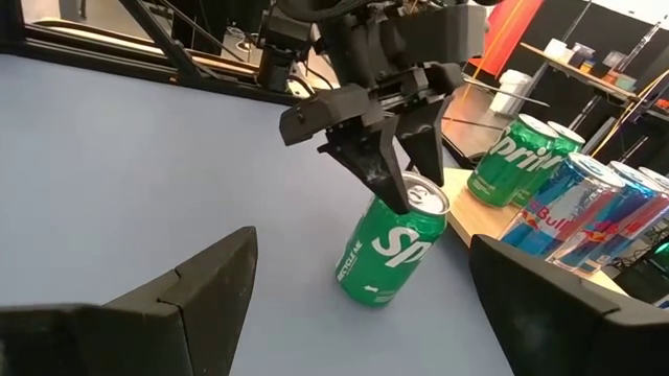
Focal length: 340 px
[request] how far away is the surface at (x=629, y=86) from the camera in this shot
Use inches.
[reply] The scene depth at the surface at (x=629, y=86) is 136.5 in.
[request] What's the camera depth reading for the surface at (x=25, y=54)? Use inches.
[reply] The surface at (x=25, y=54) appears at a camera distance of 17.6 in.
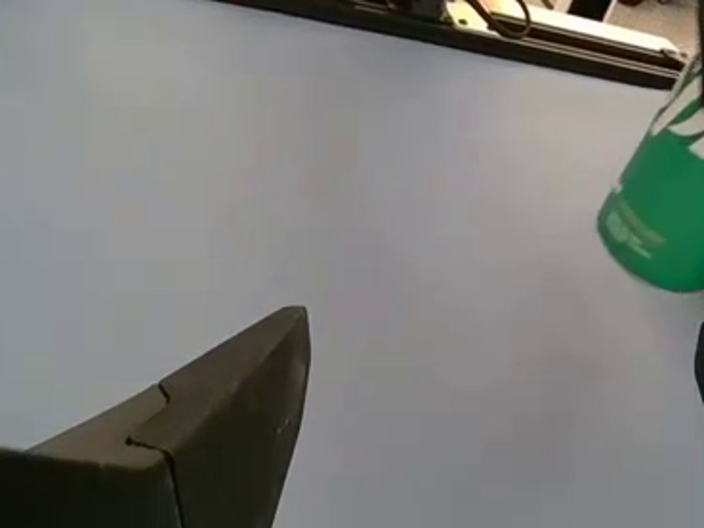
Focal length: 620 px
[request] how far away is the surface at (x=632, y=405) from the camera in this shot
Use inches.
[reply] The scene depth at the surface at (x=632, y=405) is 12.2 in.
[request] What's the camera depth reading for the surface at (x=115, y=75)? Use inches.
[reply] The surface at (x=115, y=75) appears at a camera distance of 17.2 in.
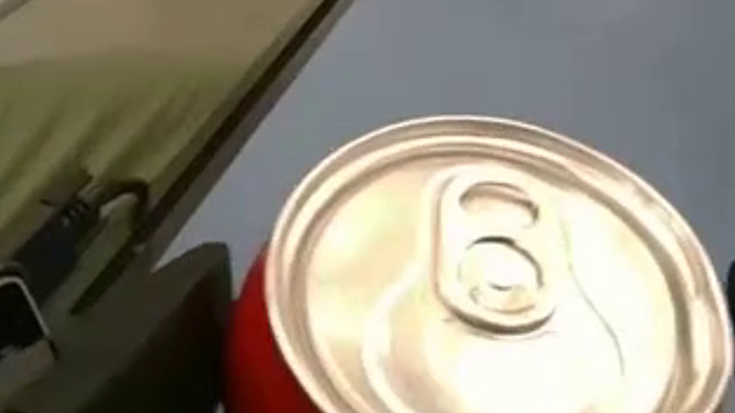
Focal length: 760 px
[request] how far away is the surface at (x=644, y=357) from the camera in this shot
Use inches.
[reply] The scene depth at the surface at (x=644, y=357) is 3.2 in.
[request] What's the camera depth reading for the surface at (x=104, y=102)? Use inches.
[reply] The surface at (x=104, y=102) appears at a camera distance of 20.1 in.
